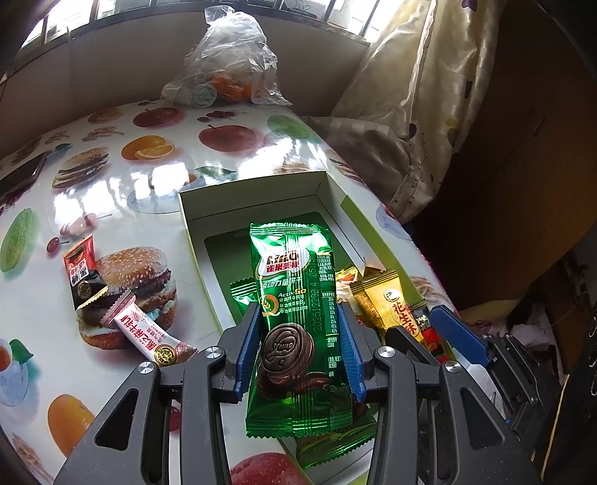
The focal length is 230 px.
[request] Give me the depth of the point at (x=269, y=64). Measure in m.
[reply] Depth: 0.282 m.
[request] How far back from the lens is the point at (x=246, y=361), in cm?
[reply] The camera is 8.0 cm from the point at (x=246, y=361).
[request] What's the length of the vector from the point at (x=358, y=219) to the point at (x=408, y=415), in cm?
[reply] Around 18.1 cm, point to point.
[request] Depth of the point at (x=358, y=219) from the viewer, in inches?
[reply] I'd say 8.3 in.
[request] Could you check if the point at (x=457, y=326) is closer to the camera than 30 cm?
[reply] yes
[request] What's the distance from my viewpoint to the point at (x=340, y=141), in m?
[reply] I'd say 0.531 m.
